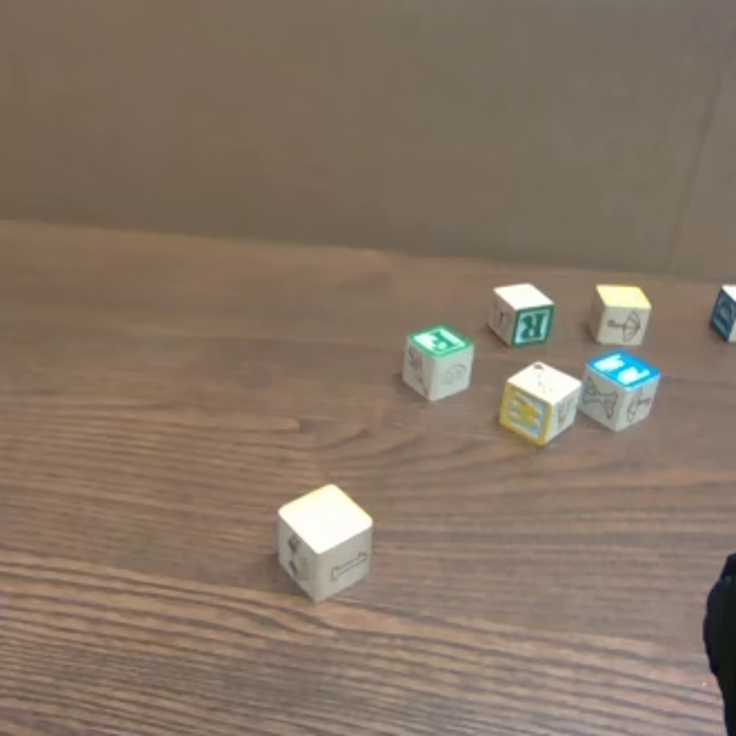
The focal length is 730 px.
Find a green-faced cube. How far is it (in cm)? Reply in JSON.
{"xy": [436, 347], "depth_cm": 42.1}
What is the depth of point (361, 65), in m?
0.571
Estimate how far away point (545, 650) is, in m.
0.282
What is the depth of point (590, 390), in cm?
41.1
